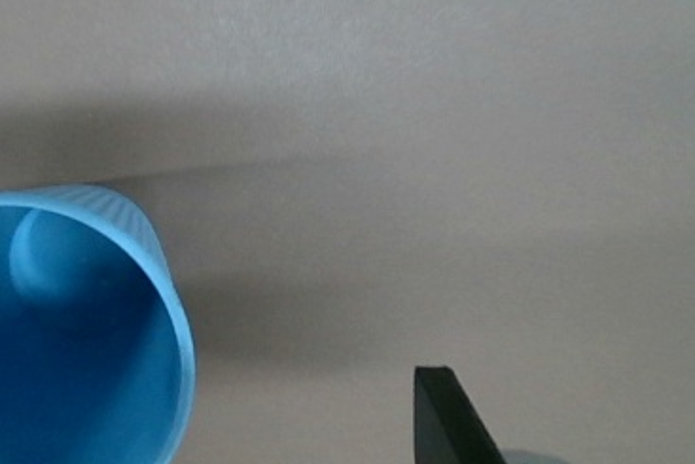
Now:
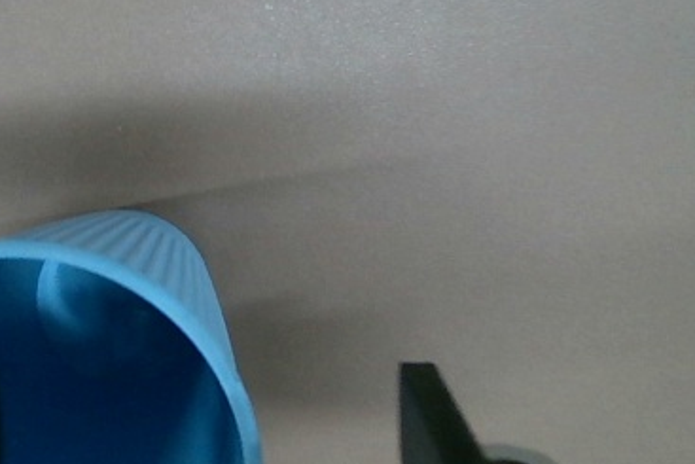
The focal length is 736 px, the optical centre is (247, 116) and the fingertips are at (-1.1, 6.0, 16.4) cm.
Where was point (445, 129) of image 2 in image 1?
[363, 133]
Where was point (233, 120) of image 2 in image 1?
[187, 115]
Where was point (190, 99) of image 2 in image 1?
[151, 95]
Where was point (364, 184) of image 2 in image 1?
[294, 175]
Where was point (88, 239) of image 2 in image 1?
[68, 198]
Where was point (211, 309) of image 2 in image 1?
[166, 269]
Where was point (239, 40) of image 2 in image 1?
[196, 47]
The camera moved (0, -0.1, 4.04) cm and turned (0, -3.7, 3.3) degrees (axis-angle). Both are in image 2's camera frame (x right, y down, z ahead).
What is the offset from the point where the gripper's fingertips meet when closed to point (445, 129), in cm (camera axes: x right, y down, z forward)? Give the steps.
In image 1: (363, 133)
Lens distortion: small
Corrected for the turn = (363, 133) rotated by (0, 3.7, -3.3) degrees = (413, 125)
Parallax in x = 413 - 445 = -32 px
Pixels from centre = 413 - 247 = 166 px
Depth = (focal length * move right - pixels from centre * move ahead) / parallax = (736 * 0 - 166 * 4.04) / (-32) = (0 - 670.64) / (-32) = -670.64 / (-32) = 21.0 cm
Right of the camera = (x - centre x) * depth / focal length = (445 - 247) * 21.0 / 736 = 5.6 cm
Down from the camera = (y - centre y) * depth / focal length = (129 - 116) * 21.0 / 736 = 0.4 cm
From the fingertips = (right, down, depth) - fingertips = (5.6, 0.4, 21.0) - (-1.1, 6.0, 16.4) = (6.7, -5.6, 4.6) cm
Is that point where the fingertips would close? no
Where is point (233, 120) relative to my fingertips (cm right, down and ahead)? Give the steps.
In image 1: (187, 115)
Lens distortion: small
Corrected for the turn = (187, 115) rotated by (0, 3.7, -3.3) degrees = (235, 117)
Parallax in y = 117 - 120 = -3 px, too small to triangulate
Depth by eye: about 21.9 cm
Right of the camera = (x - centre x) * depth / focal length = (233 - 247) * 21.9 / 736 = -0.4 cm
Down from the camera = (y - centre y) * depth / focal length = (120 - 116) * 21.9 / 736 = 0.1 cm
From the fingertips = (right, down, depth) - fingertips = (-0.4, 0.1, 21.9) - (-1.1, 6.0, 16.4) = (0.7, -5.9, 5.5) cm
Is that point where the fingertips would close? no
